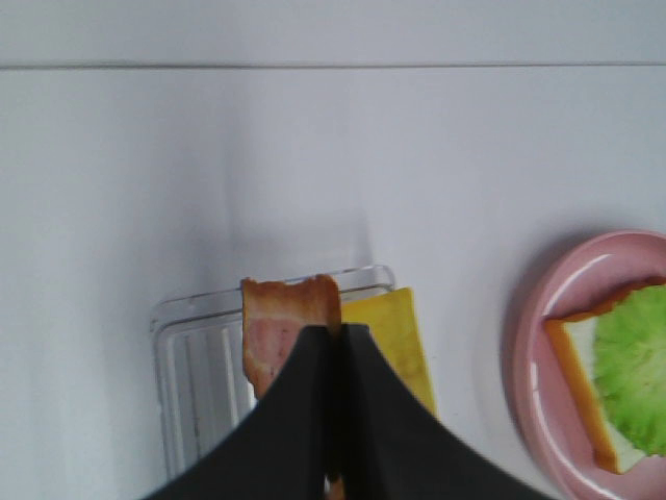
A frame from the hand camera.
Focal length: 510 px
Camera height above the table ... 12.5in
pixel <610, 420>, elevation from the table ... 1.1in
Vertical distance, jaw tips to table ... 7.8in
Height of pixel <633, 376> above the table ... 1.1in
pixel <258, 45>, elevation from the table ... 0.0in
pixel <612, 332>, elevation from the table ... 1.0in
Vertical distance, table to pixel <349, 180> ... 0.0in
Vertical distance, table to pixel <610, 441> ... 1.0in
